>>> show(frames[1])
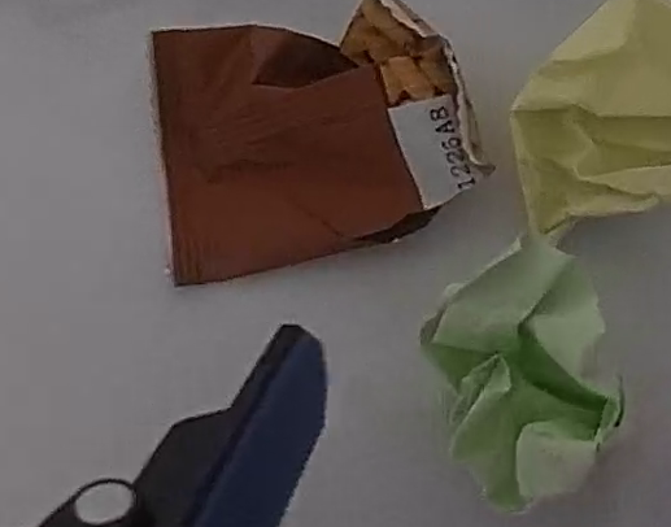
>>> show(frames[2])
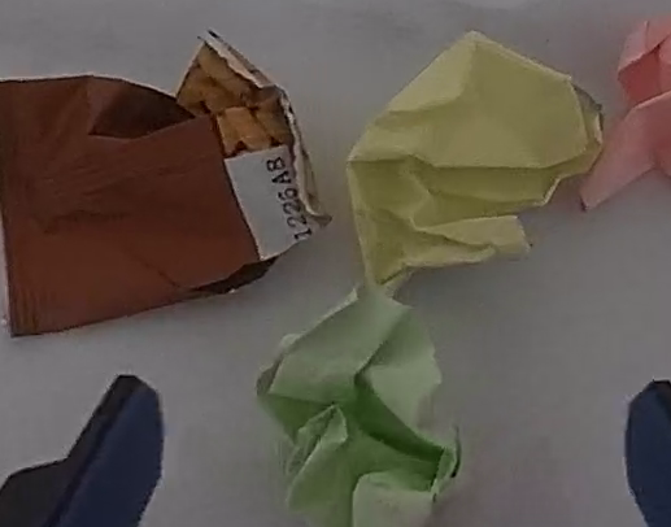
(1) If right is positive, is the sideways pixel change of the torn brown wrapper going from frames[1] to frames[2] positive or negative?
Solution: negative
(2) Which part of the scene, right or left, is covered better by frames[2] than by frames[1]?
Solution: right
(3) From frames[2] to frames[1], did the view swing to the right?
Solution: no
